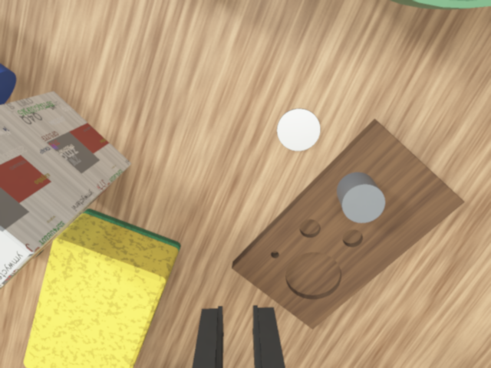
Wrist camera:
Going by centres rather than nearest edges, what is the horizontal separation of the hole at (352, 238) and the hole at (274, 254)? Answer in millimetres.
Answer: 46 mm
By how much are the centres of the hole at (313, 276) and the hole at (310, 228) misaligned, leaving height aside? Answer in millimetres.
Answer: 32 mm
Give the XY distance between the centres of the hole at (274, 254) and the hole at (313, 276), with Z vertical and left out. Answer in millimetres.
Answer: 27 mm
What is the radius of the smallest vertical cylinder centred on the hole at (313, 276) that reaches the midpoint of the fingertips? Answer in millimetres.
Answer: 58 mm
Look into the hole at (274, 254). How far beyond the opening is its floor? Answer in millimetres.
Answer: 6 mm
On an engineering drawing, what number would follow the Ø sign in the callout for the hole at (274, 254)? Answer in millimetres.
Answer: 5 mm
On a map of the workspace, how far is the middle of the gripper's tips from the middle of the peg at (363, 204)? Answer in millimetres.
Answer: 59 mm
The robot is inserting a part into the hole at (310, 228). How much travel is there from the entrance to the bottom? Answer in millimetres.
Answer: 4 mm
